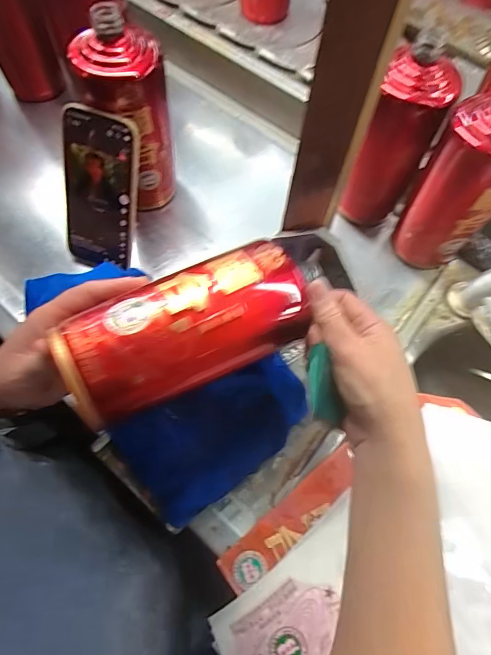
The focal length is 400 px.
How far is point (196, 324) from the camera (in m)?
0.251
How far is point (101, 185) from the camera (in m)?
0.403
